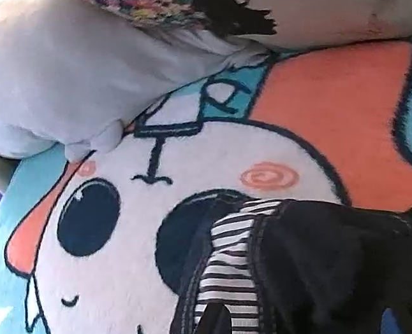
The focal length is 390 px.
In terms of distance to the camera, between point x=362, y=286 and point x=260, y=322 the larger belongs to point x=260, y=322.
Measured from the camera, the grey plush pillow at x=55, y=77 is 39.4 cm away.
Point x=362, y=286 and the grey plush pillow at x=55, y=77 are 37.2 cm apart.
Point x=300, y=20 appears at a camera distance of 29.0 cm.
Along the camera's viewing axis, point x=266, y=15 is 28.9 cm out.
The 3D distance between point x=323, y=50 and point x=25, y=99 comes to 32.5 cm.
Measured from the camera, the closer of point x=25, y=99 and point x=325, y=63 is point x=325, y=63.
